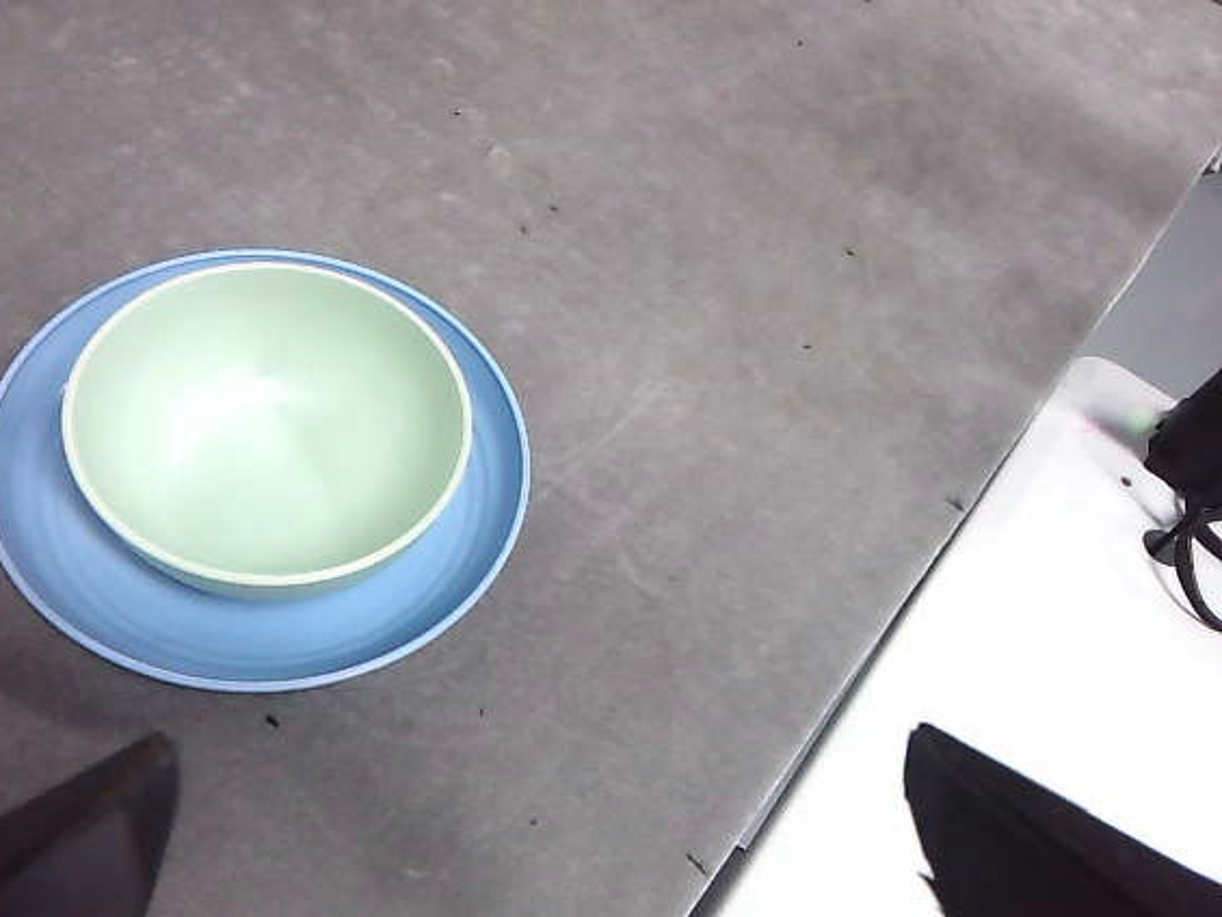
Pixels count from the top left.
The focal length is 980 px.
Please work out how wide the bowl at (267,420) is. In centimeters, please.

~14.1 cm.

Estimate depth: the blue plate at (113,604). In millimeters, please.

~350 mm.

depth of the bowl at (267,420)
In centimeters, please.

~40.1 cm.

